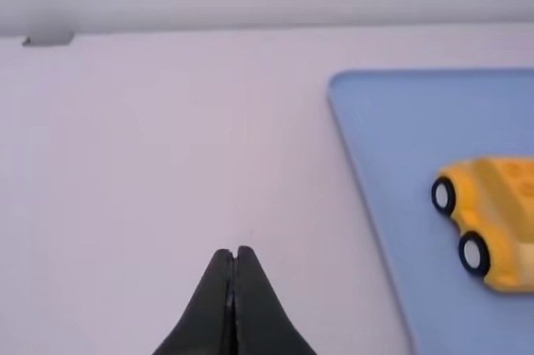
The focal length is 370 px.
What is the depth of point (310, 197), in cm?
30.4
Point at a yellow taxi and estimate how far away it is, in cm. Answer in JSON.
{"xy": [496, 217], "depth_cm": 23.6}
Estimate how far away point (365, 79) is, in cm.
42.8
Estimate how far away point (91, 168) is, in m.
0.332
